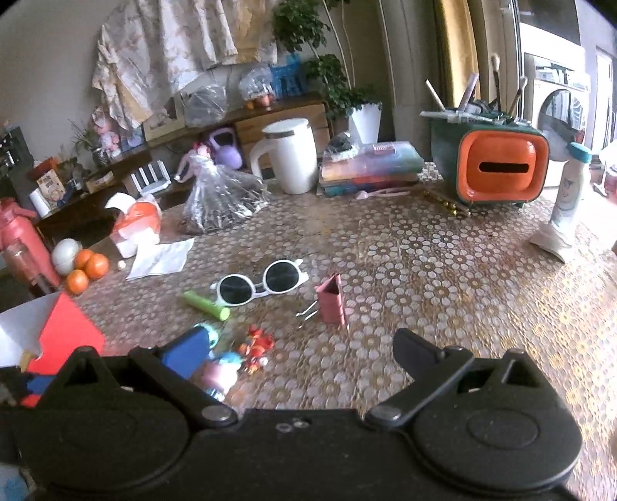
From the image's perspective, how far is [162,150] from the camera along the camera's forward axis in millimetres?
1652

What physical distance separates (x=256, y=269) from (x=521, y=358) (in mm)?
365

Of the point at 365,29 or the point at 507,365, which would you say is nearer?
the point at 507,365

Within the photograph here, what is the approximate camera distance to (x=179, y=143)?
5.482 ft

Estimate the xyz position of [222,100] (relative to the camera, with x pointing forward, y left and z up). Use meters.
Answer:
(1.360, 0.440, 0.903)

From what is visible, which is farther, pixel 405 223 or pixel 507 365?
pixel 405 223

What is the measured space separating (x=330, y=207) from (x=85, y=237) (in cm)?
220.8

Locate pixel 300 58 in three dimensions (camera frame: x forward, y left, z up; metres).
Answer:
(1.384, 0.010, 1.211)

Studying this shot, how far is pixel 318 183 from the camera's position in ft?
1.853

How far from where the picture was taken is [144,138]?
1.643 meters

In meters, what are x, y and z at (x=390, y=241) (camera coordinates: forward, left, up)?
(0.398, -0.125, 0.032)

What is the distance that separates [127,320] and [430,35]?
1.585 metres

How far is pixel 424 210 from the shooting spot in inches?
17.15

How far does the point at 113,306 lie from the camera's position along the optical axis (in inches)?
16.16

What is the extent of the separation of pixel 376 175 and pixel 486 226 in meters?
0.213

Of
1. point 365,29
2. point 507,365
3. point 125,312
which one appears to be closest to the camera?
point 507,365

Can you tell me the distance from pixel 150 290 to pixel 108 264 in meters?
0.178

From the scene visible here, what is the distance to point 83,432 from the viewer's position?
0.039 m

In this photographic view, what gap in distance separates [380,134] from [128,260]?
1.563 meters

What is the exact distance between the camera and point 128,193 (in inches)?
64.06

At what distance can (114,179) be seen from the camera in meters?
1.619

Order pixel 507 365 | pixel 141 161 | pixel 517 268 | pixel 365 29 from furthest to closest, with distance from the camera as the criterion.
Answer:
pixel 141 161
pixel 365 29
pixel 517 268
pixel 507 365
